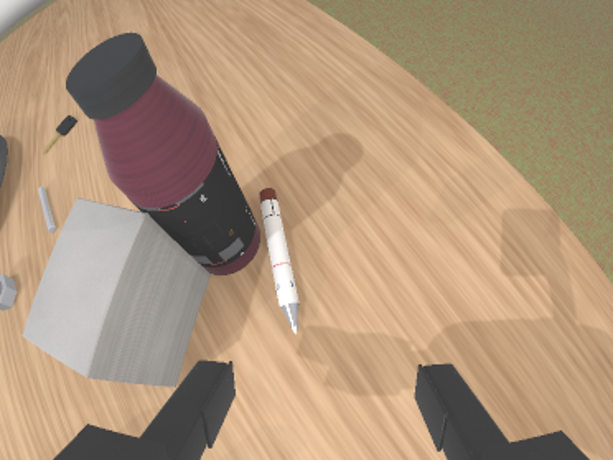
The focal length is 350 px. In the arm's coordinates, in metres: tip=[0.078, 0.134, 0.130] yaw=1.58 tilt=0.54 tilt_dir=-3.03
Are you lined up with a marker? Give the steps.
Marker: at (279, 256)
Where the gripper would land: (331, 383)
Offset right in the picture ≈ -0.030 m
Offset up in the picture ≈ 0.070 m
Picture right, in the arm's axes = (cos(yaw), sin(yaw)) = (cos(1.58), sin(1.58)) = (-0.009, 1.000)
Picture up, in the arm's axes = (-sin(yaw), cos(yaw)) = (-1.000, -0.009)
Move = offset right × picture right + offset up × picture up = -0.030 × (-0.009, 1.000) + 0.070 × (-1.000, -0.009) = (-0.070, -0.031) m
New position = tip + move = (0.078, 0.134) + (-0.070, -0.031) = (0.008, 0.103) m
Length of the move = √((-0.070)² + (-0.031)²) = 0.077 m
Lined up (within 0.02 m)? 0.077 ≥ 0.02, so no
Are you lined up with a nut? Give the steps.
Nut: at (7, 292)
Where the gripper would land: (331, 383)
Offset right in the picture ≈ -0.262 m
Offset up in the picture ≈ 0.035 m
Picture right, in the arm's axes = (cos(yaw), sin(yaw)) = (cos(1.58), sin(1.58)) = (-0.009, 1.000)
Picture up, in the arm's axes = (-sin(yaw), cos(yaw)) = (-1.000, -0.009)
Move = offset right × picture right + offset up × picture up = -0.262 × (-0.009, 1.000) + 0.035 × (-1.000, -0.009) = (-0.033, -0.262) m
New position = tip + move = (0.078, 0.134) + (-0.033, -0.262) = (0.045, -0.128) m
Length of the move = √((-0.033)² + (-0.262)²) = 0.264 m
Lined up (within 0.02 m)? 0.264 ≥ 0.02, so no
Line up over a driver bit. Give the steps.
Driver bit: at (46, 210)
Where the gripper would land: (331, 383)
Offset right in the picture ≈ -0.243 m
Offset up in the picture ≈ 0.111 m
Picture right, in the arm's axes = (cos(yaw), sin(yaw)) = (cos(1.58), sin(1.58)) = (-0.009, 1.000)
Picture up, in the arm's axes = (-sin(yaw), cos(yaw)) = (-1.000, -0.009)
Move = offset right × picture right + offset up × picture up = -0.243 × (-0.009, 1.000) + 0.111 × (-1.000, -0.009) = (-0.109, -0.244) m
New position = tip + move = (0.078, 0.134) + (-0.109, -0.244) = (-0.031, -0.110) m
Length of the move = √((-0.109)² + (-0.244)²) = 0.267 m
Lined up already (within 0.02 m)? 0.267 ≥ 0.02, so no
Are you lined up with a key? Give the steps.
Key: at (61, 131)
Where the gripper would land: (331, 383)
Offset right in the picture ≈ -0.278 m
Offset up in the picture ≈ 0.206 m
Picture right, in the arm's axes = (cos(yaw), sin(yaw)) = (cos(1.58), sin(1.58)) = (-0.009, 1.000)
Picture up, in the arm's axes = (-sin(yaw), cos(yaw)) = (-1.000, -0.009)
Move = offset right × picture right + offset up × picture up = -0.278 × (-0.009, 1.000) + 0.206 × (-1.000, -0.009) = (-0.203, -0.280) m
New position = tip + move = (0.078, 0.134) + (-0.203, -0.280) = (-0.125, -0.146) m
Length of the move = √((-0.203)² + (-0.280)²) = 0.346 m
Lined up (within 0.02 m)? 0.346 ≥ 0.02, so no
